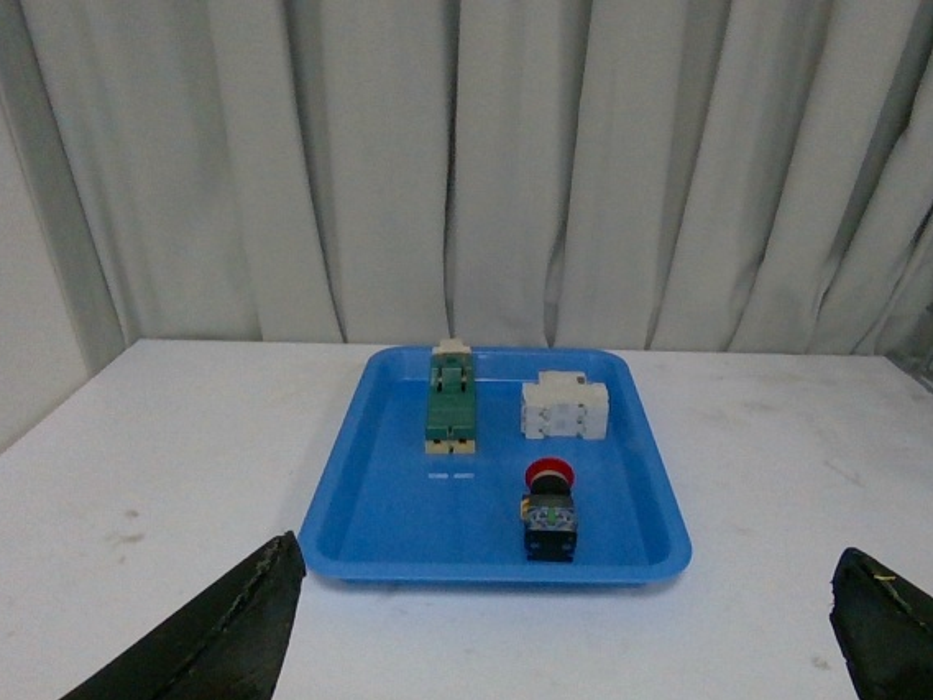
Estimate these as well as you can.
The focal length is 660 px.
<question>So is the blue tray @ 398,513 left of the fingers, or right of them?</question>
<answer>left</answer>
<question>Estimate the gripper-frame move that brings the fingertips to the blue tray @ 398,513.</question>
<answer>left 8.5cm; down 25.4cm; forward 31.6cm</answer>
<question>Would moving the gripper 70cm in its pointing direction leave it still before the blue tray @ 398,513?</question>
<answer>no</answer>
